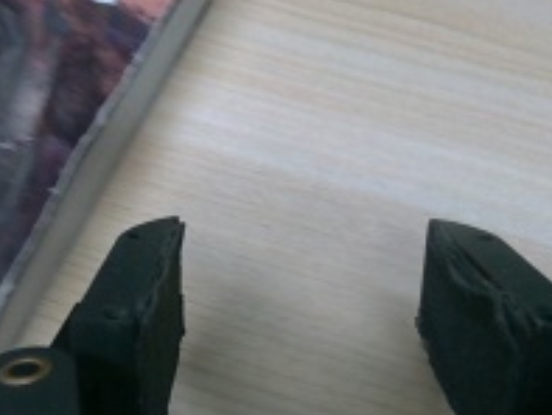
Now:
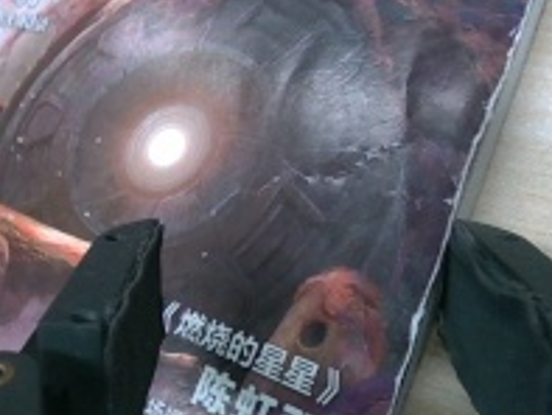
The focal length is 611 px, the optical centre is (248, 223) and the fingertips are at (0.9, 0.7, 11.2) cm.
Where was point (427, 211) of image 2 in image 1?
[35, 198]
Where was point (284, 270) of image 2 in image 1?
out of view
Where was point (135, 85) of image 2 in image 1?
out of view
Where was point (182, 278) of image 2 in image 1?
out of view
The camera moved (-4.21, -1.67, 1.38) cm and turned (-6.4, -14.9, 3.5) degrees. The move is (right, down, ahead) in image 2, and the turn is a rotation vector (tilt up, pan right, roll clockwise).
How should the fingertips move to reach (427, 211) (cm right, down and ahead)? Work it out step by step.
Same point in image 1: (35, 198)
Lens distortion: small
Corrected for the turn = (35, 198) rotated by (6.4, 14.9, -3.5) degrees = (198, 140)
Disparity in x = 198 - 427 = -229 px
Pixels from centre = 198 - 248 = -50 px
Depth = (focal length * move right - pixels from centre * move ahead) / disparity = (611 * (-4.21) - (-50) * 1.38) / (-229) = (-2572.31 - (-69)) / (-229) = -2503.31 / (-229) = 10.9 cm
Right of the camera = (x - centre x) * depth / focal length = (427 - 248) * 10.9 / 611 = 3.2 cm
Down from the camera = (y - centre y) * depth / focal length = (211 - 223) * 10.9 / 611 = -0.2 cm
Offset = (right, down, depth) - fingertips = (3.2, -0.2, 10.9) - (0.9, 0.7, 11.2) = (2.3, -0.9, -0.3) cm
Between the fingers? maybe
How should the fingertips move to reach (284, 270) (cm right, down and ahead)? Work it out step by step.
Same point in image 1: out of view, so can't triangulate
Depth: about 11.7 cm
Right of the camera = (x - centre x) * depth / focal length = (284 - 248) * 11.7 / 611 = 0.7 cm
Down from the camera = (y - centre y) * depth / focal length = (270 - 223) * 11.7 / 611 = 0.9 cm
Offset = (right, down, depth) - fingertips = (0.7, 0.9, 11.7) - (0.9, 0.7, 11.2) = (-0.2, 0.2, 0.5) cm
Between the fingers? yes
